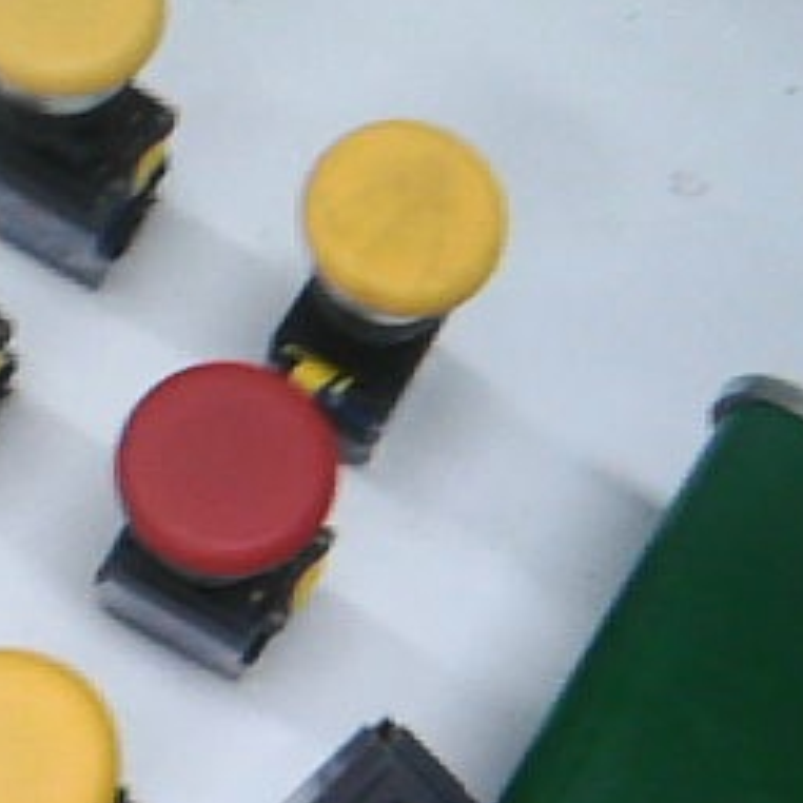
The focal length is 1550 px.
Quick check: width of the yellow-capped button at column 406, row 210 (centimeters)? 3.7 centimeters
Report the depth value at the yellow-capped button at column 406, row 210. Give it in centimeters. 28.2 centimeters
